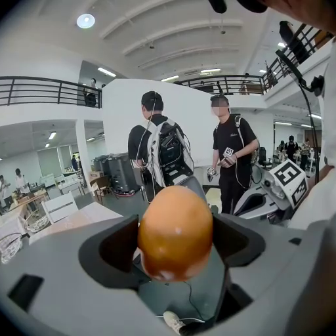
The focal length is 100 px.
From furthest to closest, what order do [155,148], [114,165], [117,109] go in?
[117,109], [114,165], [155,148]

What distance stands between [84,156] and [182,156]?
10.887ft

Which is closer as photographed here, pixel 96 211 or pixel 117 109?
pixel 96 211

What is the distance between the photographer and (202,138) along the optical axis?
2.018 meters

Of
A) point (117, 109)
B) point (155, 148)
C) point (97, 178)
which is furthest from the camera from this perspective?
point (117, 109)

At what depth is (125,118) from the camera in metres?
2.698

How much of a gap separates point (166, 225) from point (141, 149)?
0.663 meters

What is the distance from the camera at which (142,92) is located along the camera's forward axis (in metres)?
2.292

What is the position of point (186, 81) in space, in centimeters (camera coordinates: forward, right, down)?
(315.3, 68.6, -350.5)

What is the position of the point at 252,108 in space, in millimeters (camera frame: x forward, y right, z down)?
(2713, 3280, -2355)

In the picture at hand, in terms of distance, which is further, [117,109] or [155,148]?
[117,109]

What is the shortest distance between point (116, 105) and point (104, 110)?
2.089ft

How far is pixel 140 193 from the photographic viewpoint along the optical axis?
250.5 centimetres

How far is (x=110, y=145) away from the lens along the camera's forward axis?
3144 millimetres

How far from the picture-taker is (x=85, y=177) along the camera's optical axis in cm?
275.7

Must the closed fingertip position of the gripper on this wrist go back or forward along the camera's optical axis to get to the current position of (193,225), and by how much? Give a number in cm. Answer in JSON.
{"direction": "back", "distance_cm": 3.9}

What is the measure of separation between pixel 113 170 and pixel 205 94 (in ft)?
9.189

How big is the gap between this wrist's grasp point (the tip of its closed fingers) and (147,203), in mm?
2118

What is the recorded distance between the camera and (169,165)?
0.760 m

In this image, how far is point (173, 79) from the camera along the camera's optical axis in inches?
200.99

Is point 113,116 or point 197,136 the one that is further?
point 113,116

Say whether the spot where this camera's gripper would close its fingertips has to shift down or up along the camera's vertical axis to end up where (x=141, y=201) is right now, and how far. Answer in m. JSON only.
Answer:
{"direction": "down", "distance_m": 0.702}

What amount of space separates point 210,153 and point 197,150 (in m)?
0.282

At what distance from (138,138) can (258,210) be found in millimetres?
722

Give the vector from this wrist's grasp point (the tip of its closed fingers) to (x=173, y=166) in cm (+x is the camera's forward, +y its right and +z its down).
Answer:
(68.3, 2.7, -6.1)

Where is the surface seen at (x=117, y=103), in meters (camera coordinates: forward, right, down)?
(2.661, -1.625, -2.039)

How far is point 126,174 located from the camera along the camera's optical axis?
2.350m
